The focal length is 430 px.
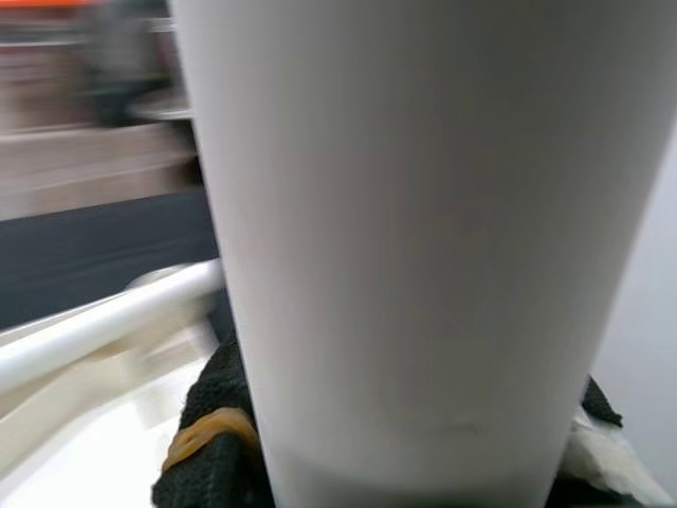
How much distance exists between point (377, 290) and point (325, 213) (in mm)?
10

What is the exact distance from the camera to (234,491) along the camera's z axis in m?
0.06

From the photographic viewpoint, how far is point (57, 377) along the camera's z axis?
25.5cm

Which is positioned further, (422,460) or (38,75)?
(38,75)

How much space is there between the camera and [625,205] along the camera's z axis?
0.150ft

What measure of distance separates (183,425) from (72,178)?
38.62 inches

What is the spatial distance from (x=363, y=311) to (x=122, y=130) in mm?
963

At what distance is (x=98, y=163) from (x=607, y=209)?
39.28 inches

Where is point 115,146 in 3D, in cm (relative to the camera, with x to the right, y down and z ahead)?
(-47.1, -22.0, 86.1)

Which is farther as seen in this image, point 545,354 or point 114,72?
point 114,72

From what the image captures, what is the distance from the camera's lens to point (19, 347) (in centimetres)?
24.6

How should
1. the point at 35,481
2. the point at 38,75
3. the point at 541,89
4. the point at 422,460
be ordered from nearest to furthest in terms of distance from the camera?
1. the point at 541,89
2. the point at 422,460
3. the point at 35,481
4. the point at 38,75

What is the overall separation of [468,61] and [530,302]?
27 mm

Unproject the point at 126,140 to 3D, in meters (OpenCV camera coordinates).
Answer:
(-0.449, -0.233, 0.860)

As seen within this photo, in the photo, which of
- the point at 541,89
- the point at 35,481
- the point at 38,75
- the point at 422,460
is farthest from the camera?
the point at 38,75

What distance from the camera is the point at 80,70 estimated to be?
826mm

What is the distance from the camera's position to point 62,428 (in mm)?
246

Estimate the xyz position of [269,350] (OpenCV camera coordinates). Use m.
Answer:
(-0.010, 0.013, 0.057)

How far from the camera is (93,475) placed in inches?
9.07

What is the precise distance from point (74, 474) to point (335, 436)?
24.8cm

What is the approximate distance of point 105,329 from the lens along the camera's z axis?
0.27 m

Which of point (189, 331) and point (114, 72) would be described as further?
point (114, 72)

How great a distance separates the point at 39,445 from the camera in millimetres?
237
